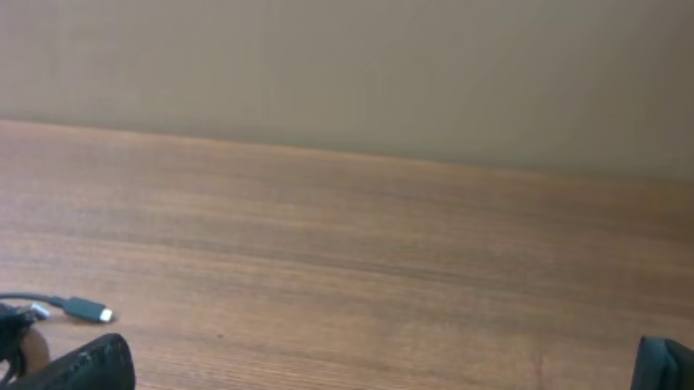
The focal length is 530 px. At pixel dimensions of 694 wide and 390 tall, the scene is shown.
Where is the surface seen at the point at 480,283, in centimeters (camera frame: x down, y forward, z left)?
(7.1, 42.0, -10.8)

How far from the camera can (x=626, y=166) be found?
1.966 ft

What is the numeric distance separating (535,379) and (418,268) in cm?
13.3

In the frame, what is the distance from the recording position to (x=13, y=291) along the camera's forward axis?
1.333 feet

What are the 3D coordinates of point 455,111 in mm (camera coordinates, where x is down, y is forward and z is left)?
(-98, 607, -129)

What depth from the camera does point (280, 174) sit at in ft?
1.925

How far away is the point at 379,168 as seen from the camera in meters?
0.605

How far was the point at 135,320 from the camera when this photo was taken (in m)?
0.381

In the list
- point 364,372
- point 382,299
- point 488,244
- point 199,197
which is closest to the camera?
point 364,372

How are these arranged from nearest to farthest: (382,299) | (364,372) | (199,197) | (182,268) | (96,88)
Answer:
(364,372) → (382,299) → (182,268) → (199,197) → (96,88)

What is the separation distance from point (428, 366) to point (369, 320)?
5.6cm

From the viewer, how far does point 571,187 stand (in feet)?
1.878

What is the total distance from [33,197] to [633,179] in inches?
25.16

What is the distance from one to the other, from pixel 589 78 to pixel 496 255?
0.838ft

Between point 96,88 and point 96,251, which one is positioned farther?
point 96,88

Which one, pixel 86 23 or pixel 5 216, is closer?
pixel 5 216

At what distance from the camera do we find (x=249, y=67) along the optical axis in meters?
0.630

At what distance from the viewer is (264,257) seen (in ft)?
1.473

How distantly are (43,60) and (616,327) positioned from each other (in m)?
0.699

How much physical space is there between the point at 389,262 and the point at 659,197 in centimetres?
33.1

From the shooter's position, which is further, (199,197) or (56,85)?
(56,85)

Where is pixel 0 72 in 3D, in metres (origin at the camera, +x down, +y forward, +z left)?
(-0.156, 0.694, 0.435)

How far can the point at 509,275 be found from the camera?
0.428 metres
